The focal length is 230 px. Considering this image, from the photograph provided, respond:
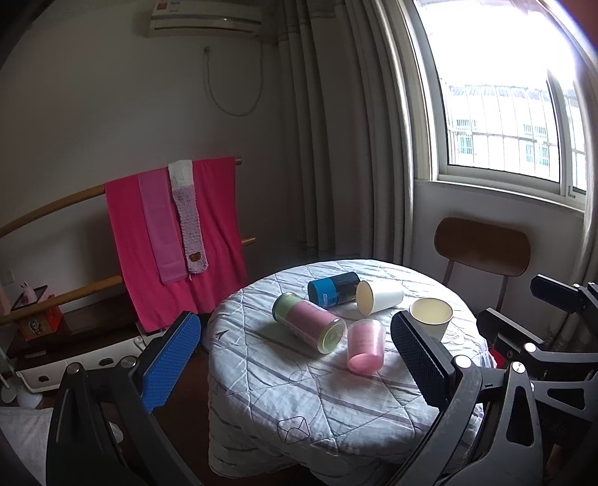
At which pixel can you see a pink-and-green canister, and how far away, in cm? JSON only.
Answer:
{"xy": [308, 327], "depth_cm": 35.9}

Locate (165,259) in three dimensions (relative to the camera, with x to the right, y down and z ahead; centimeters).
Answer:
(-63.6, 6.1, 101.7)

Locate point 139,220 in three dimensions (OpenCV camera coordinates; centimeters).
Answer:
(-73.8, -12.7, 92.2)

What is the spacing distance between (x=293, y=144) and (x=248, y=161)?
0.332 meters

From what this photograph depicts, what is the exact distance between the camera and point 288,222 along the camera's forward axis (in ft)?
5.701

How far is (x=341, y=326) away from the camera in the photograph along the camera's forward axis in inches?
14.14

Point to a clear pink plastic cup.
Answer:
[365,346]

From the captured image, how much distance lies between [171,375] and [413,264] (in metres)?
1.184

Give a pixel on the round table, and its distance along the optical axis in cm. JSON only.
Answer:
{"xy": [299, 404], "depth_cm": 26.3}

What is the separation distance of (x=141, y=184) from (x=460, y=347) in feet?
4.210

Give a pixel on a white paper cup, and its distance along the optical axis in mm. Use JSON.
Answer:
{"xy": [379, 296], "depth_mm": 418}

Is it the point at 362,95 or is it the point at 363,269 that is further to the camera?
the point at 362,95

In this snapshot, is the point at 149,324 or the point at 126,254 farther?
the point at 149,324

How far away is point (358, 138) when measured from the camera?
39.43 inches

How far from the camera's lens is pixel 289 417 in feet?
0.801

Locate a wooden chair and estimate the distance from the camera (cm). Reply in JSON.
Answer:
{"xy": [482, 251], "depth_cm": 67.9}

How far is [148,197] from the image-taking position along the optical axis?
0.933m

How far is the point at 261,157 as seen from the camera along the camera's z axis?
1.532 meters

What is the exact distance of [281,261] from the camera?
5.756 ft

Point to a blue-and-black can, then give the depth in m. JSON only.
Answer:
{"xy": [332, 292], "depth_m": 0.465}

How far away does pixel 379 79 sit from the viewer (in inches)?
31.03

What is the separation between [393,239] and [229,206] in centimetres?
85.9

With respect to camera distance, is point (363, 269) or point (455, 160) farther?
point (455, 160)
